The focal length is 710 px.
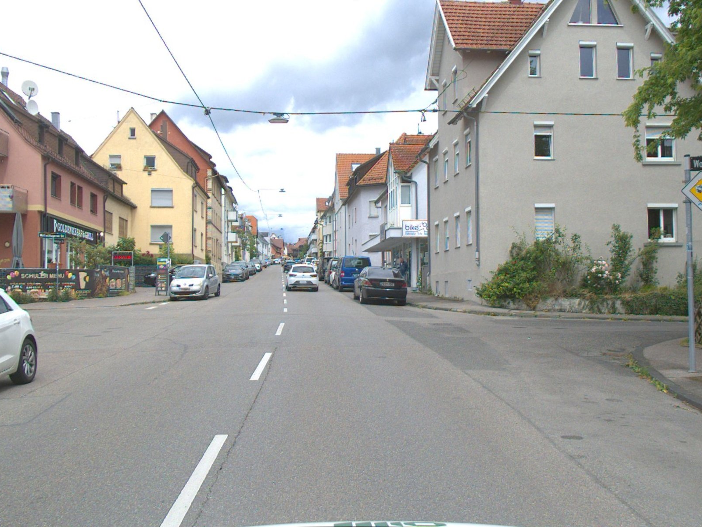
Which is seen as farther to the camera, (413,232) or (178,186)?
(178,186)

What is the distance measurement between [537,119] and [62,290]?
20.7m

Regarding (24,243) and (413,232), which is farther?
(413,232)

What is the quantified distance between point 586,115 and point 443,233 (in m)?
8.46

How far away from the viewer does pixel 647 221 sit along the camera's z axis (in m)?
26.9

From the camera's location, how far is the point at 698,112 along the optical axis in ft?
46.9

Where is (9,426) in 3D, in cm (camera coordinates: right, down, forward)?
(-351, 160, 731)

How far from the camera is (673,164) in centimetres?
2708

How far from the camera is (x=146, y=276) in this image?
45.8 m

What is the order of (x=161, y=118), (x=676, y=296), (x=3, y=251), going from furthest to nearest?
(x=161, y=118) → (x=3, y=251) → (x=676, y=296)

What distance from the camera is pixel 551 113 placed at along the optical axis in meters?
26.7

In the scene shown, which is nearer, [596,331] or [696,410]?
[696,410]

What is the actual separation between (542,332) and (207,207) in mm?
61863

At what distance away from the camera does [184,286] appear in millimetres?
31921

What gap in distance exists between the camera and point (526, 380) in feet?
31.9

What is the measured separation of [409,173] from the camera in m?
41.5

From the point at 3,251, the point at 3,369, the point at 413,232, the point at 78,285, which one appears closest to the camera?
the point at 3,369

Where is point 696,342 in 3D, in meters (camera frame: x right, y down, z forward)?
(6.61, 1.43, 13.55)

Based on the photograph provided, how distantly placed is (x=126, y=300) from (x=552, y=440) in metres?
27.7

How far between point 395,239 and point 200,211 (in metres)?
27.0

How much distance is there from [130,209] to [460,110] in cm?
3659

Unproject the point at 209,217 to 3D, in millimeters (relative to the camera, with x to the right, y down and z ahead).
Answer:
(-15033, -4690, 75231)

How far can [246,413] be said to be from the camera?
7.31 metres
